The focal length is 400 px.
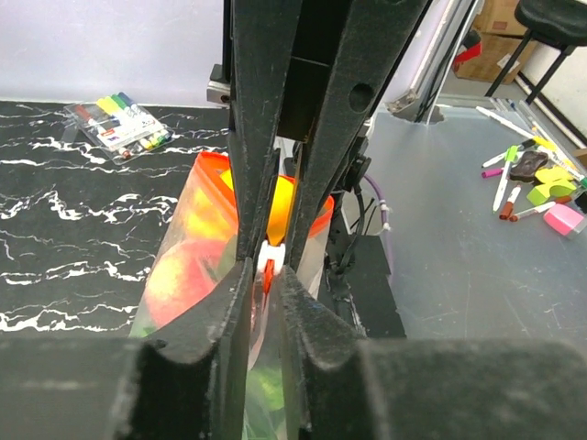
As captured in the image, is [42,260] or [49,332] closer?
[49,332]

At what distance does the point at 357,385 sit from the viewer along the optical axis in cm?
3.2

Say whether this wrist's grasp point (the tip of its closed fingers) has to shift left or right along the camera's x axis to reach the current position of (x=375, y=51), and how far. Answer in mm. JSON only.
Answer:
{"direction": "right", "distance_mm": 37}

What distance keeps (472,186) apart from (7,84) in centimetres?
79.5

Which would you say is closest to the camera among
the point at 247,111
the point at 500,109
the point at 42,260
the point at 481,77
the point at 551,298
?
the point at 247,111

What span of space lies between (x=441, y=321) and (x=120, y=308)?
1.225ft

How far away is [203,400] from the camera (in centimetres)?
5.4

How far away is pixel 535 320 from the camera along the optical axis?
51.5 cm

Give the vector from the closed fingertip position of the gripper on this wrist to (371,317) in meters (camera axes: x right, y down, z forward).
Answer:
(0.103, 0.094, 0.321)

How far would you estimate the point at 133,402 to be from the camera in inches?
1.41

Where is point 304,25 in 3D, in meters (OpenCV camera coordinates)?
(0.003, -0.065, 0.133)

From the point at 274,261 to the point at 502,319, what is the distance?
1.502 ft

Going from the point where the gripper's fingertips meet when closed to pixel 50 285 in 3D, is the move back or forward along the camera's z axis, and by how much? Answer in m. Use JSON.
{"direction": "forward", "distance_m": 0.271}

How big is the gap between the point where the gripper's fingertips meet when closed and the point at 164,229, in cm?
38.1

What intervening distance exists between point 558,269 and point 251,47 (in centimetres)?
61.3

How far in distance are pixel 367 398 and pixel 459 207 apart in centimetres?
65.1

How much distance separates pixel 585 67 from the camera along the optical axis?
2.26m

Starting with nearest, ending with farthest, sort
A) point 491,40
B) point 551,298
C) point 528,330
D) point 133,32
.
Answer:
1. point 528,330
2. point 551,298
3. point 133,32
4. point 491,40

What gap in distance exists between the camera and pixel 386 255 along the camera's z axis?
1.763ft

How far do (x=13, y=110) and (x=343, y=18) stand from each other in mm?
664

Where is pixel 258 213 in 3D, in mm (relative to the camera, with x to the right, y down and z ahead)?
(-13, -2, 146)

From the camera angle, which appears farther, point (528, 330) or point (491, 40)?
point (491, 40)

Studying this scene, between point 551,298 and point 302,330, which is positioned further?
point 551,298

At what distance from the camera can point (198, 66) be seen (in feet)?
2.18

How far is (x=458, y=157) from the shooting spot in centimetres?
71.7

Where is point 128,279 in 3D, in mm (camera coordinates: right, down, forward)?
(-190, 68, 443)

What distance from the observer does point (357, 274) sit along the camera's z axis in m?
0.51
